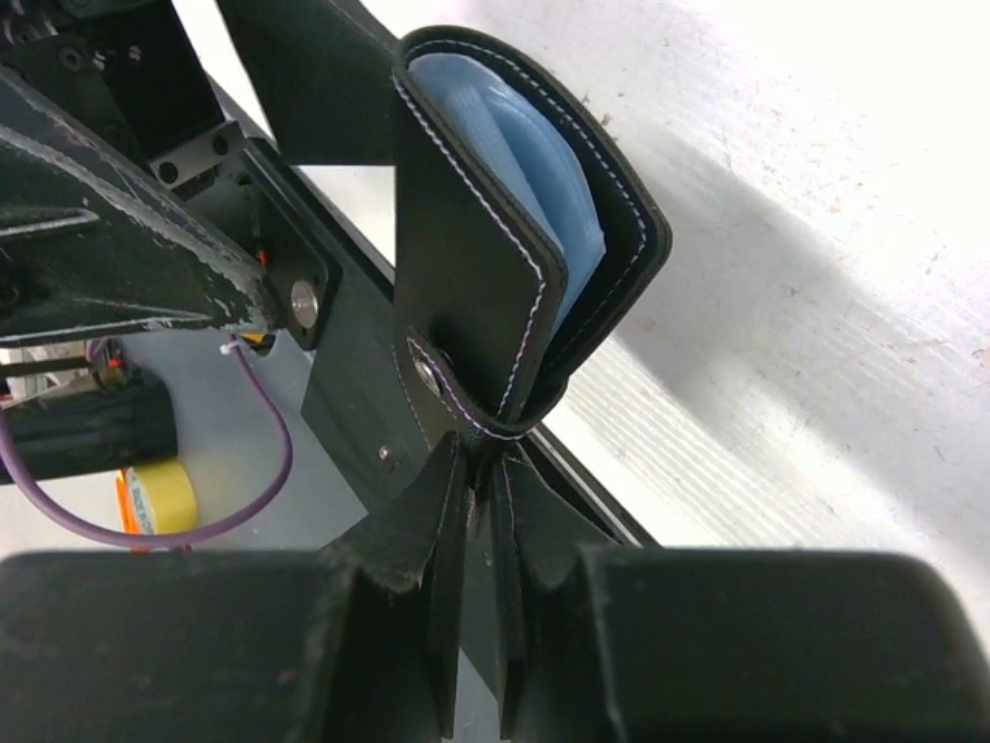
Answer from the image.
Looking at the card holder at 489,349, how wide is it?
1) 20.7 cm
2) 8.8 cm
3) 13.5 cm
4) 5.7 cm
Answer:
4) 5.7 cm
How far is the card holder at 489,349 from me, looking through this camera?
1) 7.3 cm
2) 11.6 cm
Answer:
2) 11.6 cm
